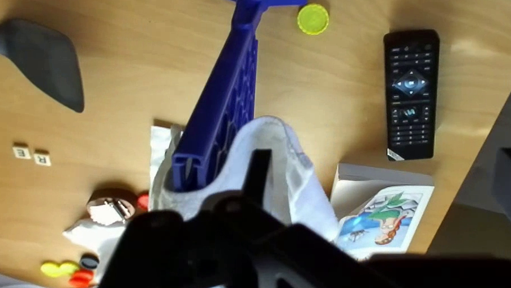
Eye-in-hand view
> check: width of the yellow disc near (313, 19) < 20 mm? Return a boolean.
False
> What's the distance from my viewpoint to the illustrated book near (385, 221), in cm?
55.5 cm
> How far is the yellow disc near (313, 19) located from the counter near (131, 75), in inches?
8.8 in
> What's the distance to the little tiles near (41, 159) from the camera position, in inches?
22.1 in
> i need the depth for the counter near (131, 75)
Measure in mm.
479 mm
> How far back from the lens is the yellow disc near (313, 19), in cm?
42.6 cm
